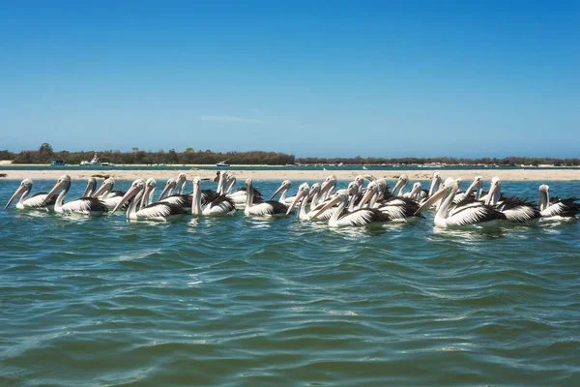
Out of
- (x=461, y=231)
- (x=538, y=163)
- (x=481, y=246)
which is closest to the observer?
(x=481, y=246)

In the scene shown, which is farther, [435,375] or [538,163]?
[538,163]

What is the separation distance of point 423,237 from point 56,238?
5217mm

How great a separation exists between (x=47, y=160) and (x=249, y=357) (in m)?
58.8

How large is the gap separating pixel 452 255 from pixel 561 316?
7.94 ft

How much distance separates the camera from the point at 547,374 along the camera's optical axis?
3.12 metres

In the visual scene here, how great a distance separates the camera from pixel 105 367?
3.24m

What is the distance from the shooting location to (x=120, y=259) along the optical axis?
631 centimetres

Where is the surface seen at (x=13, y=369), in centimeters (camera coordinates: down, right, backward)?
(96, -152, -318)

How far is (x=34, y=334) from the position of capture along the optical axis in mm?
3771

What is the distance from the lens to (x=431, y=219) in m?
11.2

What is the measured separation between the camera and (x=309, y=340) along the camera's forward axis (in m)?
3.65

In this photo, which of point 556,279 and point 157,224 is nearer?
point 556,279

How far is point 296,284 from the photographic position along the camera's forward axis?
5.14 metres

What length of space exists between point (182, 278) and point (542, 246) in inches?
187

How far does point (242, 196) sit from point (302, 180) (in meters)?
13.4

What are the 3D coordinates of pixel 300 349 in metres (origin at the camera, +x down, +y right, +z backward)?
(0.95, 0.06, -3.50)

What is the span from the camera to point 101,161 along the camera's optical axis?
183 ft

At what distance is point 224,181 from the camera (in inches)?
560

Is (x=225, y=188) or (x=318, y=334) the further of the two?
(x=225, y=188)

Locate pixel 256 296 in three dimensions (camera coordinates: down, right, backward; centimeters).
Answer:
(84, -27, -472)

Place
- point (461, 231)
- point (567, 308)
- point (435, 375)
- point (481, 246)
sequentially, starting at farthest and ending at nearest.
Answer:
point (461, 231) → point (481, 246) → point (567, 308) → point (435, 375)

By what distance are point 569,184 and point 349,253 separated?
22220mm
